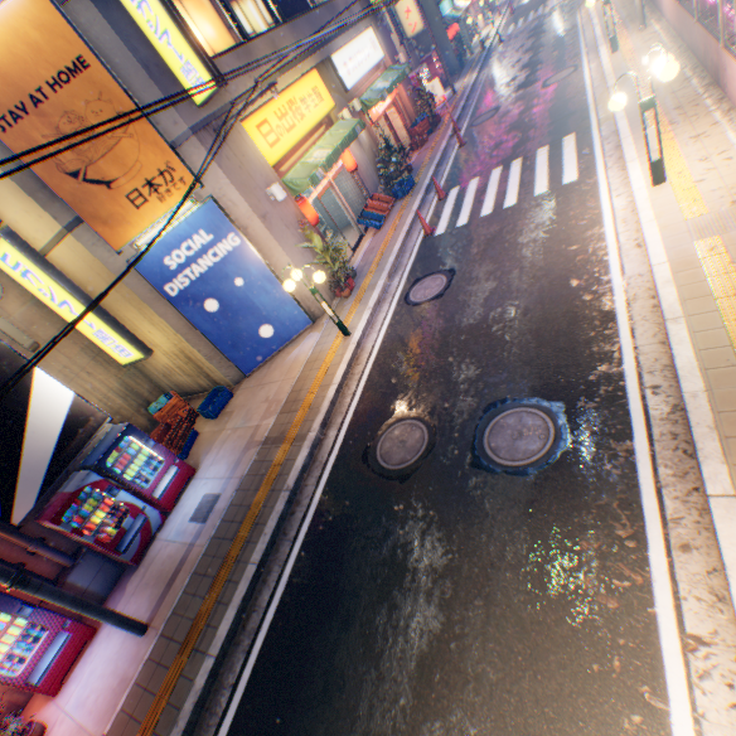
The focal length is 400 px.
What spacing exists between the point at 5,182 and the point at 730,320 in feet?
45.1

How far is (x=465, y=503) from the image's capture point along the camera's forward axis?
584cm

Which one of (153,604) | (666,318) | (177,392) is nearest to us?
(666,318)

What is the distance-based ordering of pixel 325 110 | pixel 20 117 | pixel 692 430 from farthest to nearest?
pixel 325 110 → pixel 20 117 → pixel 692 430

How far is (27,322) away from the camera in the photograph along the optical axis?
11.4 metres

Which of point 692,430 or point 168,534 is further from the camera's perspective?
point 168,534

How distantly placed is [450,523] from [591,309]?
445 cm

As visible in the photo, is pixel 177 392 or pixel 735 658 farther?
pixel 177 392

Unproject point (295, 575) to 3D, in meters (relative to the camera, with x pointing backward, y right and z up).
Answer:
(-6.57, -1.19, -3.39)

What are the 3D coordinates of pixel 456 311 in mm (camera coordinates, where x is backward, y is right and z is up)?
(-9251, 2025, 1278)

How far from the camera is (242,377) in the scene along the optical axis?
12.5 meters

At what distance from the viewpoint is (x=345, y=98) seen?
53.4 feet

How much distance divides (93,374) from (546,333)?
12984 millimetres

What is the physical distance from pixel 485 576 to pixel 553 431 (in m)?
2.24

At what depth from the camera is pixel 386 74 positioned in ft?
62.4

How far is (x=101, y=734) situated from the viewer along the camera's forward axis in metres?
6.20

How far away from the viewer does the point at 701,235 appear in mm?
6658

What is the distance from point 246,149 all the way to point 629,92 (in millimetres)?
11075

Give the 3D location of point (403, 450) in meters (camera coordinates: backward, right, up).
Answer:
(-7.19, 0.64, -1.47)

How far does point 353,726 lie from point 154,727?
3301mm

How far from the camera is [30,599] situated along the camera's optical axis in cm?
786

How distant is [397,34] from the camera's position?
2546cm

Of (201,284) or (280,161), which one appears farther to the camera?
(280,161)
